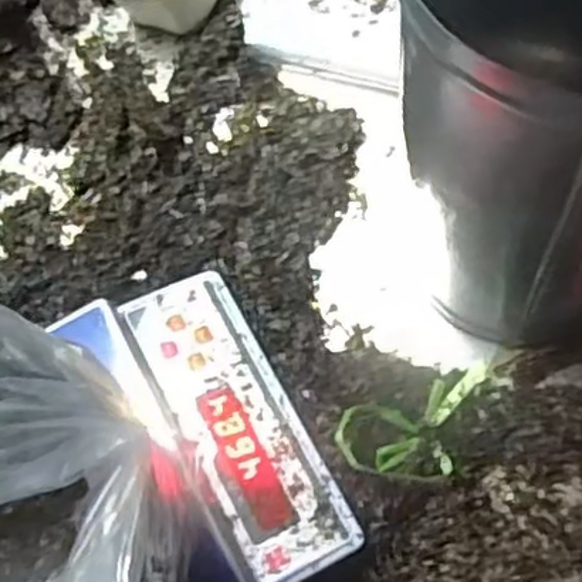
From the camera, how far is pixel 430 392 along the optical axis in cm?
76.0

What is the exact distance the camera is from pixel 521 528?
728 millimetres

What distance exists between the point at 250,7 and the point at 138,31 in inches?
4.95

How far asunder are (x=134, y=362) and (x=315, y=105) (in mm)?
333

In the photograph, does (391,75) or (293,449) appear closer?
(293,449)

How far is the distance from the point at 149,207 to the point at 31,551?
593mm

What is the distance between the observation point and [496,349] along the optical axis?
766mm

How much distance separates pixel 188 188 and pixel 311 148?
0.126 m

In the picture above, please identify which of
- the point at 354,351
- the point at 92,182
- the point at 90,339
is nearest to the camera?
the point at 90,339

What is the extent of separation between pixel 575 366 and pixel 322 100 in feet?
1.191

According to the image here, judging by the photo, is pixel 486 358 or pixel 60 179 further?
pixel 60 179

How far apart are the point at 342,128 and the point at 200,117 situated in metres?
0.151

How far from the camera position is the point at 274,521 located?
697mm

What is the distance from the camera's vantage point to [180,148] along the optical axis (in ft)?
2.874

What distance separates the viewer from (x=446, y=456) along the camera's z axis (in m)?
0.744

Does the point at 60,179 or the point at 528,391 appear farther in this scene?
the point at 60,179

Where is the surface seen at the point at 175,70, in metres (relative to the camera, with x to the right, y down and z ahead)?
(-0.118, -0.227, 0.902)

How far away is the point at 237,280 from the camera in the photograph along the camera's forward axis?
80.7 cm

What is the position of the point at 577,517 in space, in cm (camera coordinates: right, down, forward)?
(24.1, 19.1, 72.5)

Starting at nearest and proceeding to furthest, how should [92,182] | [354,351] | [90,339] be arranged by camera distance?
[90,339]
[354,351]
[92,182]

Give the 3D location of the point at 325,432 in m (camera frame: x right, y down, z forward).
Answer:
(0.030, 0.120, 0.747)

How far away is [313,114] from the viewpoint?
87.2 cm

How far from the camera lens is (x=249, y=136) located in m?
0.878
